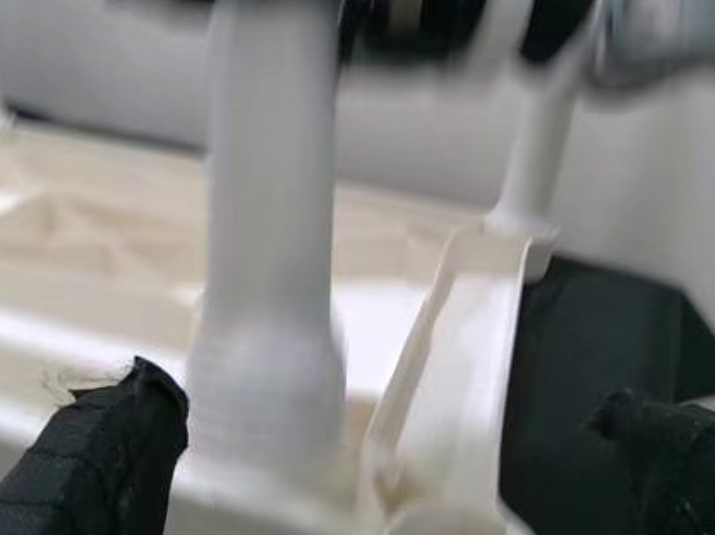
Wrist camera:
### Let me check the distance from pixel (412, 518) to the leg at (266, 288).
103 millimetres

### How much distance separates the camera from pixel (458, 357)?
386 millimetres

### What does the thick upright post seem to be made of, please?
Probably smooth plastic

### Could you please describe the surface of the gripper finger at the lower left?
It looks rough and creased, with a frayed edge and a few loose fibres near its tip.

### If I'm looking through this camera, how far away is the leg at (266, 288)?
209 millimetres

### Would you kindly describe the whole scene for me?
This is a blurry close-up of pale, cream-coloured molded parts, with a thick whitish post standing upright in front and a thinner one farther back. Dark gripper fingers poke in at the lower left and lower right. A pale grey surface and some dark shapes can be seen behind and beside the parts.

